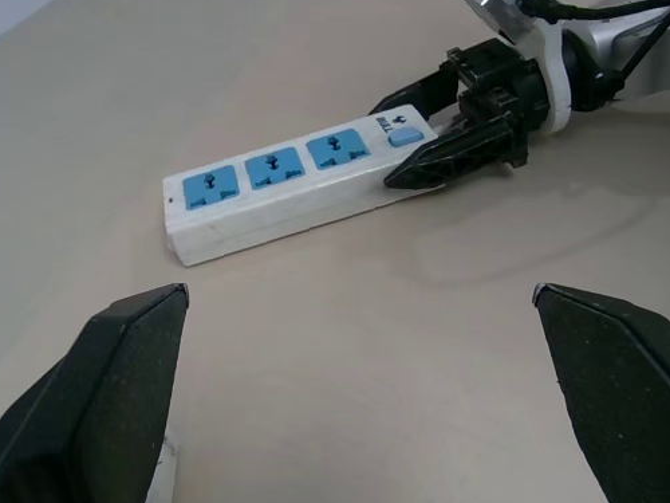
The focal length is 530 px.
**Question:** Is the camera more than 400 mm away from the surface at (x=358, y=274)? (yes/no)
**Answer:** No

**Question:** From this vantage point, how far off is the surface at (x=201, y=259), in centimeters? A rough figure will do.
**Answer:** 32 cm

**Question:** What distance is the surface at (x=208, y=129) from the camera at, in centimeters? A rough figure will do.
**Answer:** 43 cm

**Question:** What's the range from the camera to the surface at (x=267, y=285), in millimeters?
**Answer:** 306 mm

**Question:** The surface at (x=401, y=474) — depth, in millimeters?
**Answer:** 224 mm

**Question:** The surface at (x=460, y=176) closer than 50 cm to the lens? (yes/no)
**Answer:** Yes

